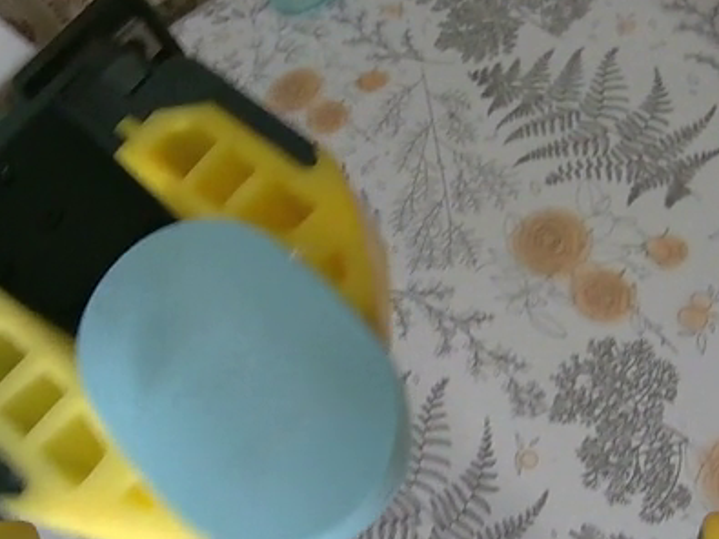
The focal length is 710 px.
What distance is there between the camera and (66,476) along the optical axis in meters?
0.119

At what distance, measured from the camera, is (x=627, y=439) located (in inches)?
12.34

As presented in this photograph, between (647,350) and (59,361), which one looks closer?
(59,361)

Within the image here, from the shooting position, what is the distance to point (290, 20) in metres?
0.536

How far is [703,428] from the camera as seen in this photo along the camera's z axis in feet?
1.005

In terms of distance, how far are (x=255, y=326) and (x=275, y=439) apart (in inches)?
0.68

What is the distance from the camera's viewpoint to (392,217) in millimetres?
415

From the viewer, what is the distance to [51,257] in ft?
0.514

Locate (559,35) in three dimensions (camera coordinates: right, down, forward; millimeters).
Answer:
(126, -147, 448)

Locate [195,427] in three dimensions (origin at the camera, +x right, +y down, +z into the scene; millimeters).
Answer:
(-24, 23, 104)

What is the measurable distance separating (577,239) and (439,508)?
6.10 inches

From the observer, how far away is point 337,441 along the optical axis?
0.100 m

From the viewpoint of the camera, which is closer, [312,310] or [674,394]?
[312,310]

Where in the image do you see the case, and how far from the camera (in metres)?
(244, 392), 0.104 metres

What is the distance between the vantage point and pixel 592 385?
331 mm

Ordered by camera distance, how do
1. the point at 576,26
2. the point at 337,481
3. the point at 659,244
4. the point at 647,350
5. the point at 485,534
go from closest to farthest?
the point at 337,481, the point at 485,534, the point at 647,350, the point at 659,244, the point at 576,26

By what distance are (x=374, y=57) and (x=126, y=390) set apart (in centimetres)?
41.5

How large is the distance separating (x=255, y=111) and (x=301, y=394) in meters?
0.061
